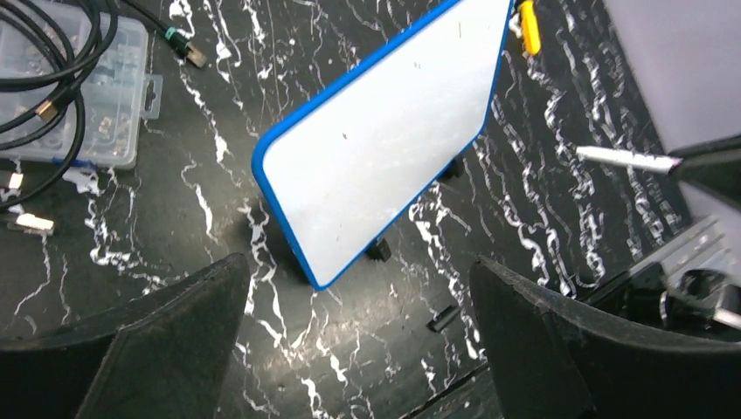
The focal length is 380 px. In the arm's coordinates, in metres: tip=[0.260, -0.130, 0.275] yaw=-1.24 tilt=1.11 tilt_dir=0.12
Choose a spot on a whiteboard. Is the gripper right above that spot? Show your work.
Whiteboard: pixel (356, 153)
Spot straight below the gripper: (261, 274)
Offset right in the picture ≈ 0.045 m
Offset up in the picture ≈ 0.088 m
Picture right, in the arm's axes = (cos(yaw), sin(yaw)) = (cos(-1.24), sin(-1.24)) = (0.325, -0.946)
Picture up, in the arm's axes = (-sin(yaw), cos(yaw)) = (0.946, 0.325)
Move = offset right × picture right + offset up × picture up = 0.045 × (0.325, -0.946) + 0.088 × (0.946, 0.325) = (0.098, -0.014) m
Goal = tip + move = (0.260, -0.130) + (0.098, -0.014) = (0.358, -0.144) m
Length of the move = √(0.098² + (-0.014)²) = 0.099 m
Lined up (within 0.02 m)? 0.099 ≥ 0.02, so no
